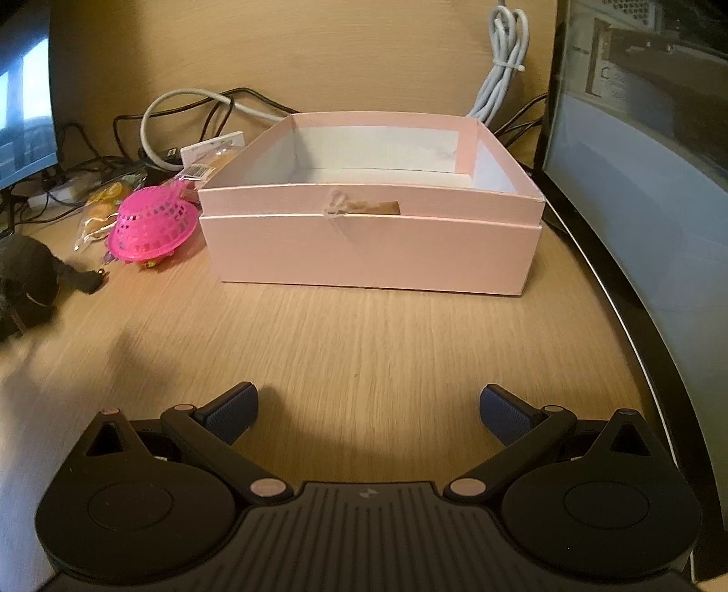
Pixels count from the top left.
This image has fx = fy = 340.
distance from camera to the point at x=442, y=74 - 27cm.
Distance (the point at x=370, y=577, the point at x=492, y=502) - 3cm.
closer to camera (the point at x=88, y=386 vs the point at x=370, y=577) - The point at x=370, y=577.
